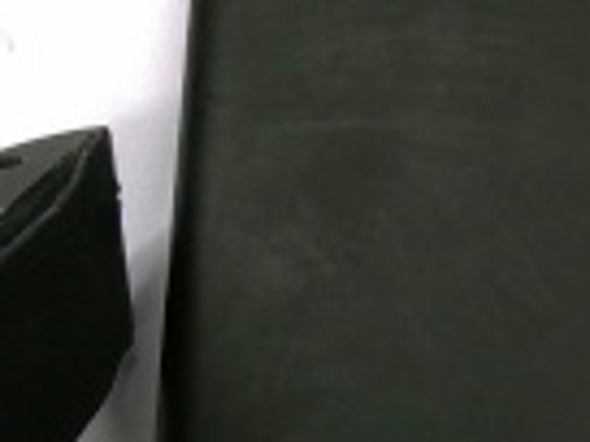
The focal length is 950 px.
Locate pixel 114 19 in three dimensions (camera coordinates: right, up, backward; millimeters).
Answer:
(-21, 24, -118)

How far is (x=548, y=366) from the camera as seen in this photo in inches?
3.18

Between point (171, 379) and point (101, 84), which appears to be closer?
point (171, 379)

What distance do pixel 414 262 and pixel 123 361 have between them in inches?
1.23

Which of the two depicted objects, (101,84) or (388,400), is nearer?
(388,400)

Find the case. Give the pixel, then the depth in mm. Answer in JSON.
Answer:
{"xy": [544, 218], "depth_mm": 85}

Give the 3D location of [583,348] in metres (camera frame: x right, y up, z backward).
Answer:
(0.025, -0.011, -0.081)

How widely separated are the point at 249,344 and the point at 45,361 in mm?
17

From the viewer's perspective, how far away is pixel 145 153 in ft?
0.369

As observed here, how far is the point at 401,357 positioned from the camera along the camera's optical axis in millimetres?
83

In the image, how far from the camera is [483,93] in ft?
0.292

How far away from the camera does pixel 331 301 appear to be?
8.6cm

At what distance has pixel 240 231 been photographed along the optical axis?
8.9cm

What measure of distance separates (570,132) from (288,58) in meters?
0.028

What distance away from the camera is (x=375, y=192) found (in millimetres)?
88

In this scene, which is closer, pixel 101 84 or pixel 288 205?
pixel 288 205

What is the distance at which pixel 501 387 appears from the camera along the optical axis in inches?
3.19
